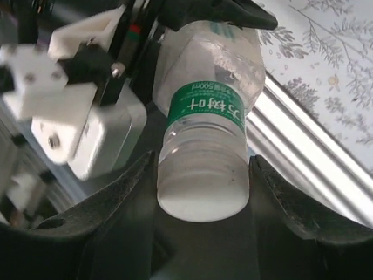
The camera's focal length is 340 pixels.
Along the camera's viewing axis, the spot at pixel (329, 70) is 35.2 cm out.
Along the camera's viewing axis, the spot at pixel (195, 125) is 15.0 cm out.
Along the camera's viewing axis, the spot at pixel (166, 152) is 14.7 cm out.
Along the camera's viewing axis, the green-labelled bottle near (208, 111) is 15.6 cm out.
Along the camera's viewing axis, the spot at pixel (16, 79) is 11.0 cm out.
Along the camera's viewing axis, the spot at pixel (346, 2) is 32.0 cm out.
